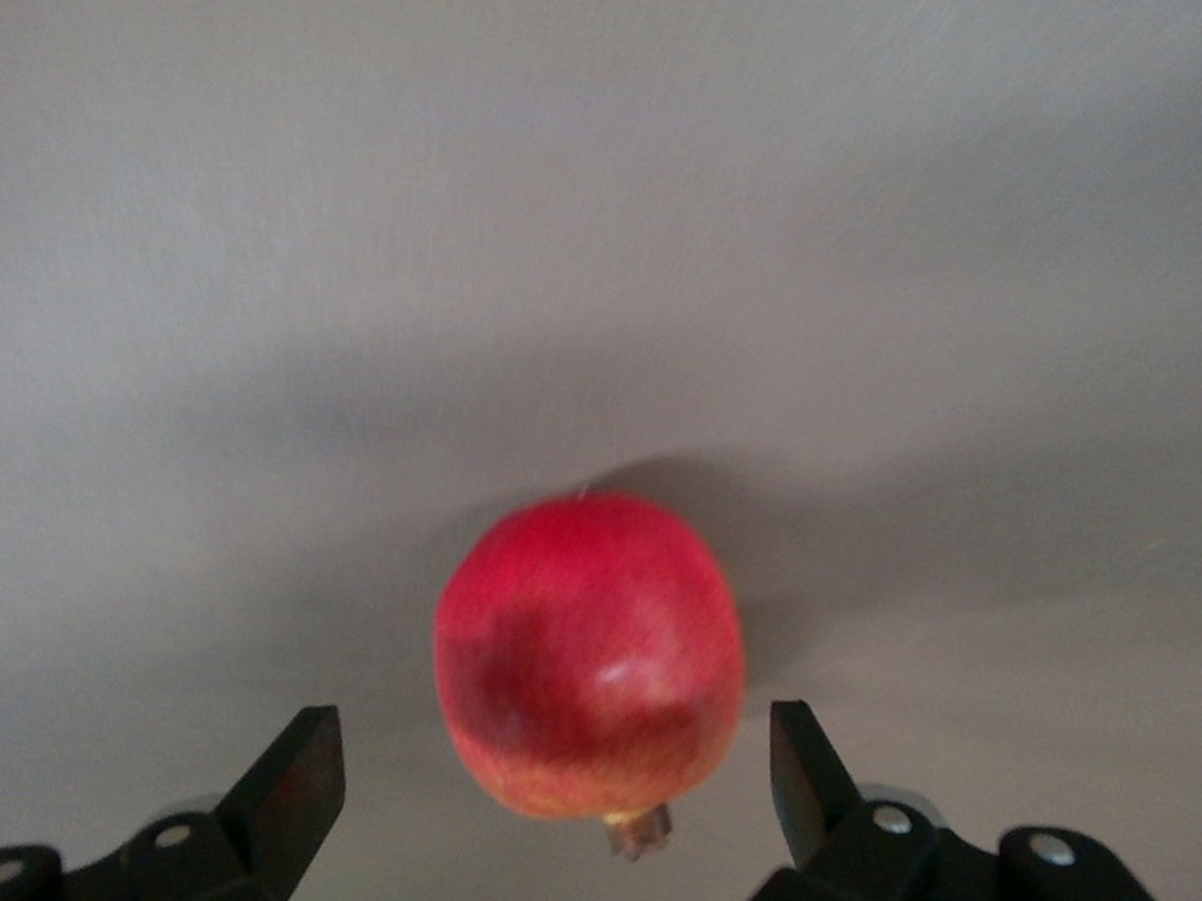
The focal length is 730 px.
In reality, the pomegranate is 8 centimetres wide.
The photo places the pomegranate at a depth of 16 centimetres.
